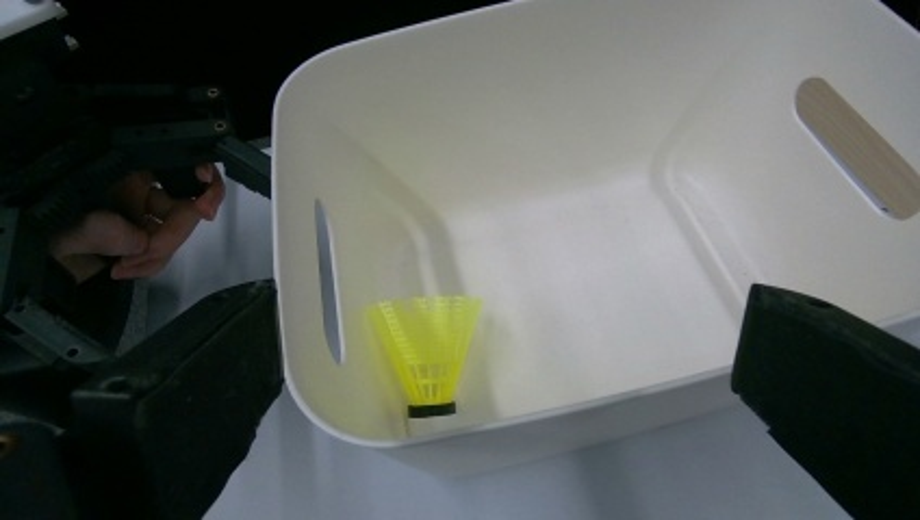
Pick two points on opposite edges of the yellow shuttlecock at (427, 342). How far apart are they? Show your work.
Physical size ~ 6.1 cm
Edge pixels: (423, 297), (435, 415)
Size in pixels = sqrt((435 - 423)**2 + (415 - 297)**2) = 119 px
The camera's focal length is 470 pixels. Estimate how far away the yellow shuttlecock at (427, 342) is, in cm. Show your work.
Distance = focal length * physical size / size in pixels = 470 * 6.1 / 119 = 24.1 cm
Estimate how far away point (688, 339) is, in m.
0.278
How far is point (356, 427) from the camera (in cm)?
17.2
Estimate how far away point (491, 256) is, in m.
0.319
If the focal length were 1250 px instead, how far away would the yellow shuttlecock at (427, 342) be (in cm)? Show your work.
Distance = focal length * physical size / size in pixels = 1250 * 6.1 / 119 = 64.1 cm
